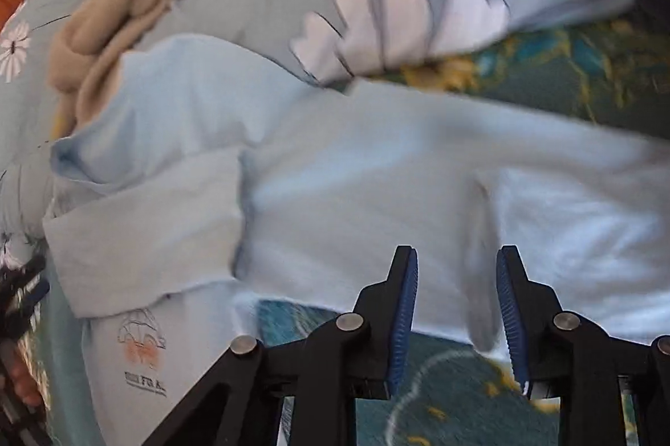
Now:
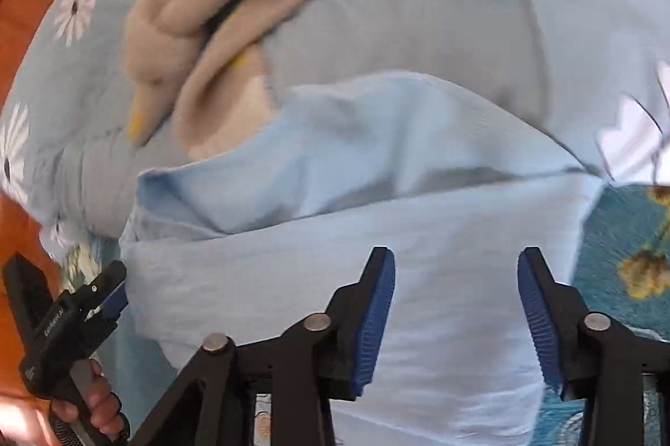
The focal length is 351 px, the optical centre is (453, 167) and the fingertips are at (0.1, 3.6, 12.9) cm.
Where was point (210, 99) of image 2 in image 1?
[100, 93]
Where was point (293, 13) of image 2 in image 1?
[153, 24]
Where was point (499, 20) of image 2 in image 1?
out of view
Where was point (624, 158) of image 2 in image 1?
[314, 56]
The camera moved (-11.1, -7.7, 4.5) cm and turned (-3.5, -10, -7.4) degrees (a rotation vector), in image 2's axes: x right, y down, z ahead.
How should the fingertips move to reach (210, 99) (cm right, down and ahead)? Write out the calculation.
In image 1: (100, 93)
Lens distortion: too large to triangulate
Estimated depth ≈ 18.5 cm
Right of the camera ≈ -15.9 cm
Down from the camera ≈ -4.4 cm
From the fingertips = (right, down, depth) - fingertips = (-15.9, -4.4, 18.5) - (0.1, 3.6, 12.9) = (-16.0, -8.0, 5.6) cm
Is that point where the fingertips would close? no
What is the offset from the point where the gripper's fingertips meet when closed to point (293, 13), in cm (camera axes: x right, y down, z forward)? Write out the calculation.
In image 1: (153, 24)
Lens distortion: too large to triangulate
Estimated depth ≈ 19.8 cm
Right of the camera ≈ -10.6 cm
Down from the camera ≈ -10.2 cm
From the fingertips = (right, down, depth) - fingertips = (-10.6, -10.2, 19.8) - (0.1, 3.6, 12.9) = (-10.7, -13.8, 6.9) cm
Is that point where the fingertips would close? no
